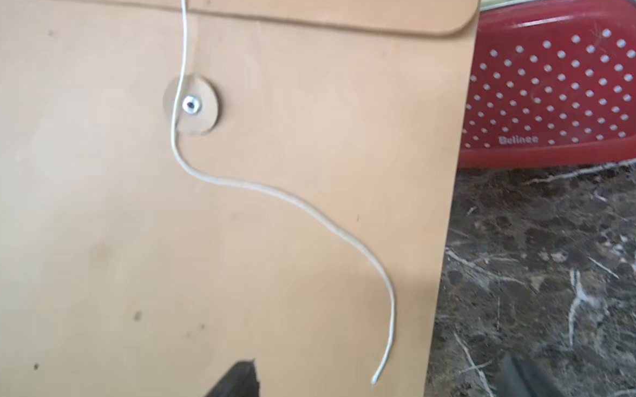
What is the distance between the camera and the spot at pixel x=457, y=60?

14 cm

Depth check: is the spot at pixel x=472, y=233 in front of the spot at pixel x=174, y=219 from the camera's point of view?

no

Which is closer: the spot at pixel x=475, y=297, the spot at pixel x=112, y=323?

the spot at pixel x=112, y=323

Please tell me the depth of the spot at pixel x=490, y=173 as seen from the camera.

44 cm

What distance separates the spot at pixel x=490, y=26 from the camera?

31 cm

